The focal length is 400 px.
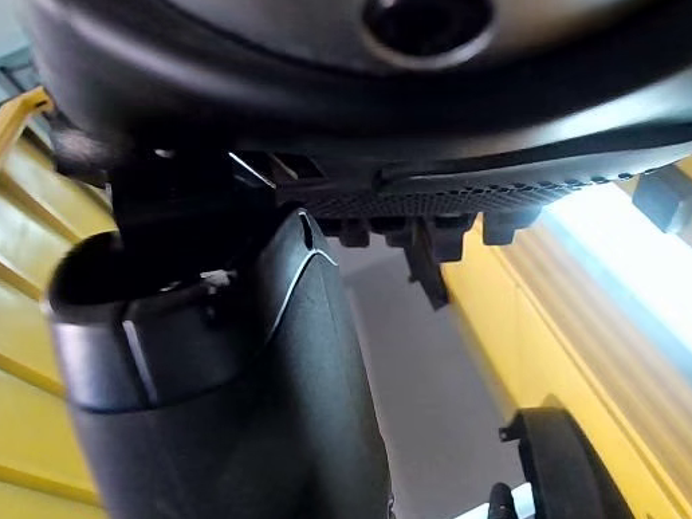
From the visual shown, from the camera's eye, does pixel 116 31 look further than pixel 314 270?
No

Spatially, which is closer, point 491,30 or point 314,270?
point 491,30

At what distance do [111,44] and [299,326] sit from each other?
47 mm

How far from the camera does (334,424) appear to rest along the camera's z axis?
0.247 ft

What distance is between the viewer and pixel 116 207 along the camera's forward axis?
0.218 feet

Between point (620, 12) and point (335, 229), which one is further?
point (335, 229)

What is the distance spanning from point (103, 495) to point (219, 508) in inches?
0.88

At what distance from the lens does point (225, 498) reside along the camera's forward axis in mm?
62

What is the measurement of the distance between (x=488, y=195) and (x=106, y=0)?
0.06 m

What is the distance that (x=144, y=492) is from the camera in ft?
0.20

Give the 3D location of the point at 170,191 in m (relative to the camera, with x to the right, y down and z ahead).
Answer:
(-0.027, -0.010, 0.065)

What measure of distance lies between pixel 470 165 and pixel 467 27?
21 millimetres

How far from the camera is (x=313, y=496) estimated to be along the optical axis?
0.07m

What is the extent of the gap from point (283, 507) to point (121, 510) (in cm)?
2.7

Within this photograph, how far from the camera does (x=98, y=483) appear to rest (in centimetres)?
6.7

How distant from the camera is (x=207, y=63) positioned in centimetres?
5.2

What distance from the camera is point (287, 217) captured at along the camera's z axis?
7.1 centimetres

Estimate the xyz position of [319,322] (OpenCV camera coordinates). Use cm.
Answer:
(-0.5, 1.3, 8.0)

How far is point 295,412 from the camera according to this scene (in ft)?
0.22

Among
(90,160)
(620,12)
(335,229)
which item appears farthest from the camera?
(335,229)

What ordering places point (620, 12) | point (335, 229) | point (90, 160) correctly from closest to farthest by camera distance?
1. point (620, 12)
2. point (90, 160)
3. point (335, 229)

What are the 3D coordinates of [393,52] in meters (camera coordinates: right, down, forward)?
(0.006, -0.026, 0.053)
